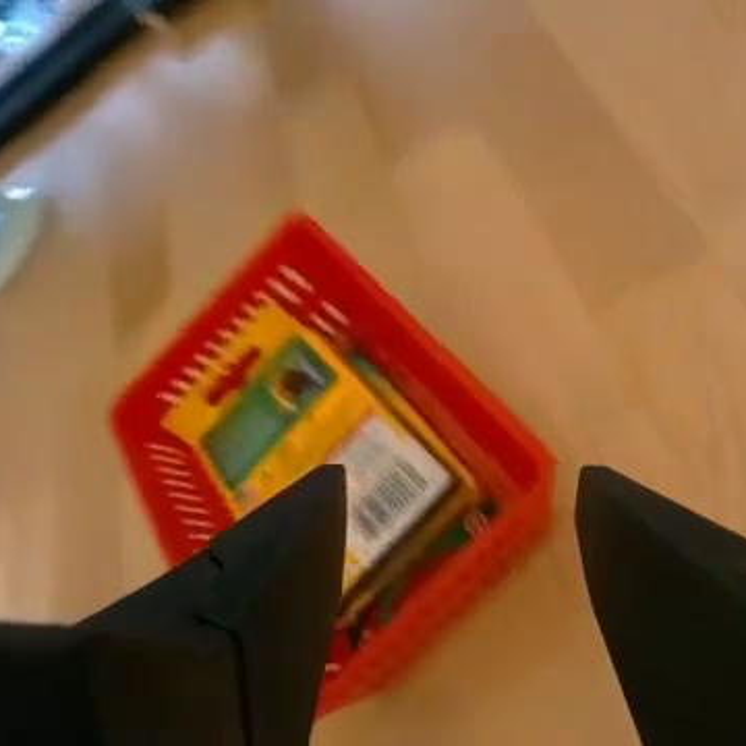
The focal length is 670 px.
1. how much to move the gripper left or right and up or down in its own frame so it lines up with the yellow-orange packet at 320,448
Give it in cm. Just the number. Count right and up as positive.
(-3.9, -5.0)
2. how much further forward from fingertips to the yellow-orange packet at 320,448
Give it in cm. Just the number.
12.2
